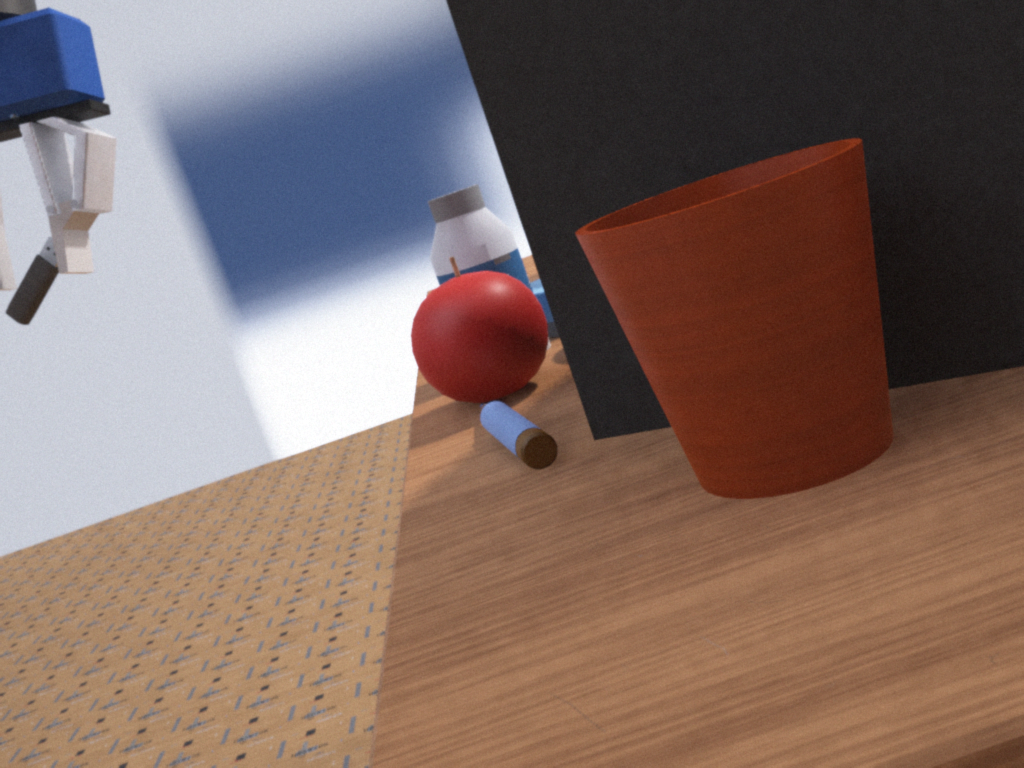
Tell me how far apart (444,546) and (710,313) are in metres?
0.121

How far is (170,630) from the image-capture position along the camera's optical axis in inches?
125.45

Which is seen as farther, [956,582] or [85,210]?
[85,210]

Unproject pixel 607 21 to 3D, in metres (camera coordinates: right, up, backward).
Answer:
(0.031, 0.116, -0.338)

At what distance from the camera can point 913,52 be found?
0.301m

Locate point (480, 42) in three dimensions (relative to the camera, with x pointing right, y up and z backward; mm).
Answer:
(-11, 117, -361)

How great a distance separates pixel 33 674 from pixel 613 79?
338.7 cm

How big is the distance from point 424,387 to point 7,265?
245 millimetres

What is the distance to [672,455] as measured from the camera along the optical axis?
0.346 meters

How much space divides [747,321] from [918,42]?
10.5cm

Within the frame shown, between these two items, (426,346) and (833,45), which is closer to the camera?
(833,45)

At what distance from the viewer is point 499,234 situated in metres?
0.584

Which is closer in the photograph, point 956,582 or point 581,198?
point 956,582

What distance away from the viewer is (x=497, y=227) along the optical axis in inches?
23.10

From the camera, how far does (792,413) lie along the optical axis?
0.895 ft

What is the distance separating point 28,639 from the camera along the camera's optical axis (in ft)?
11.826

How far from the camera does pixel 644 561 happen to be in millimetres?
271
